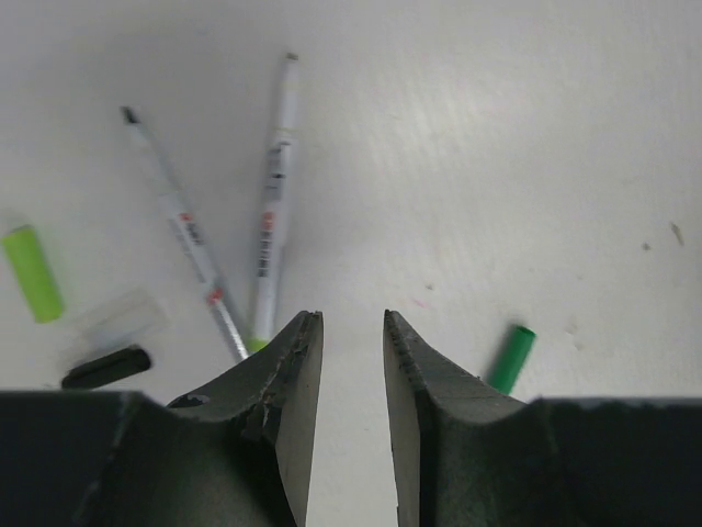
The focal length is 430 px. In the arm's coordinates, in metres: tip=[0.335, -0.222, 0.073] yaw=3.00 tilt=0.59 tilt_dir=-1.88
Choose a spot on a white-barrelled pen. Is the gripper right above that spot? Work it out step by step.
White-barrelled pen: pixel (281, 154)
Spot straight below the gripper: (340, 271)
Gap right in the image: about -0.024 m
Gap up in the image: about 0.054 m
Image right, in the arm's axes = (cos(yaw), sin(yaw)) = (cos(3.00), sin(3.00)) = (-0.990, 0.141)
Image up, in the arm's axes = (-sin(yaw), cos(yaw)) = (-0.141, -0.990)
Move = gap right * image right + gap up * image up = -0.024 * (-0.990, 0.141) + 0.054 * (-0.141, -0.990) = (0.016, -0.057) m
Goal = tip + move = (0.335, -0.222) + (0.016, -0.057) = (0.351, -0.279) m
Length of the move = sqrt(0.016^2 + (-0.057)^2) = 0.059 m
Lined up (within 0.02 m)? 0.059 >= 0.02, so no
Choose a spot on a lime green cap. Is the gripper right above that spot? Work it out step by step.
Lime green cap: pixel (23, 251)
Spot straight below the gripper: (340, 271)
Gap right in the image: about -0.133 m
Gap up in the image: about 0.014 m
Image right, in the arm's axes = (cos(yaw), sin(yaw)) = (cos(3.00), sin(3.00)) = (-0.990, 0.141)
Image up, in the arm's axes = (-sin(yaw), cos(yaw)) = (-0.141, -0.990)
Move = gap right * image right + gap up * image up = -0.133 * (-0.990, 0.141) + 0.014 * (-0.141, -0.990) = (0.130, -0.033) m
Goal = tip + move = (0.335, -0.222) + (0.130, -0.033) = (0.465, -0.255) m
Length of the move = sqrt(0.130^2 + (-0.033)^2) = 0.134 m
Lined up (within 0.02 m)? 0.134 >= 0.02, so no
